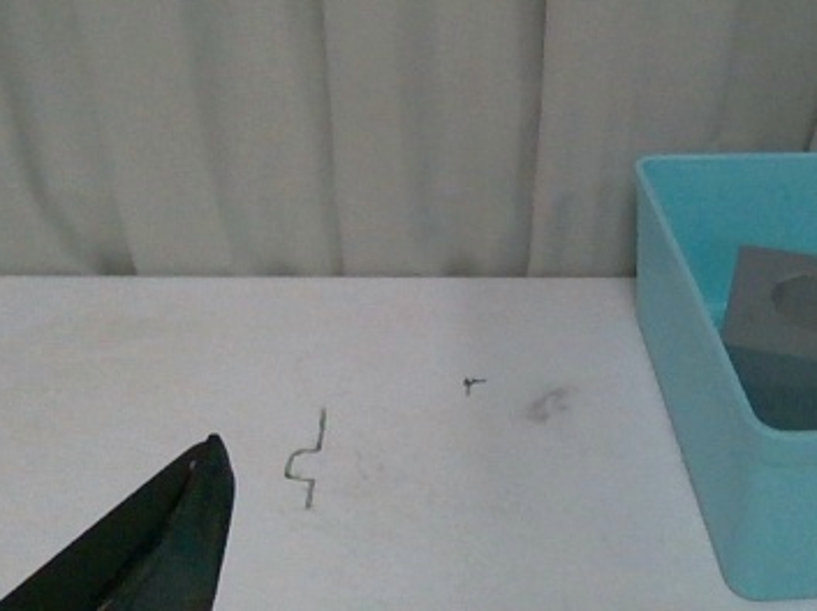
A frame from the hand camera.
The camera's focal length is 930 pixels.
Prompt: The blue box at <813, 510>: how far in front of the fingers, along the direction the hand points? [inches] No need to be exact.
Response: 7

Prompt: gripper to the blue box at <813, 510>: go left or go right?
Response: right

